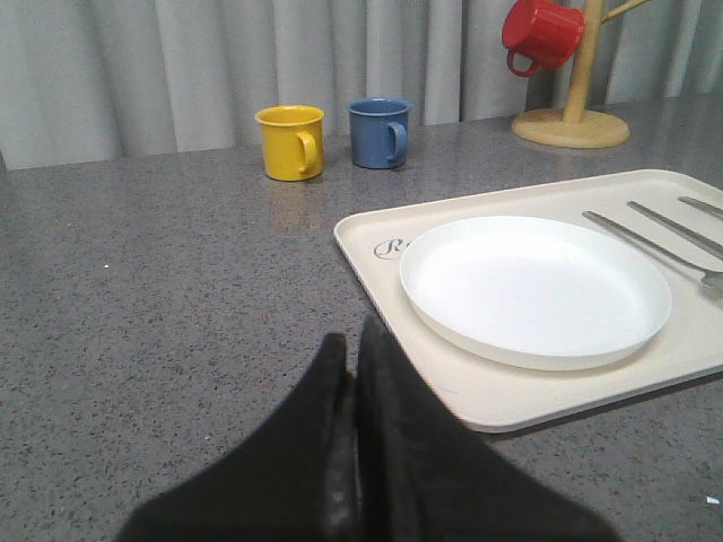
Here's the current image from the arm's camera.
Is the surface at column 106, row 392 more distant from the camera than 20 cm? yes
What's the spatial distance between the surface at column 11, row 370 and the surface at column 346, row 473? 35.4 cm
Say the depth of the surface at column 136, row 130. 71.0 cm
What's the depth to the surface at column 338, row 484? 7.0 cm
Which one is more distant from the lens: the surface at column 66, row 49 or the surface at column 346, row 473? the surface at column 66, row 49
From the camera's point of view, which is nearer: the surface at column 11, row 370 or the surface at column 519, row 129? the surface at column 11, row 370
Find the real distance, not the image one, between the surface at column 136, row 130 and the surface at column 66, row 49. 11.8 cm
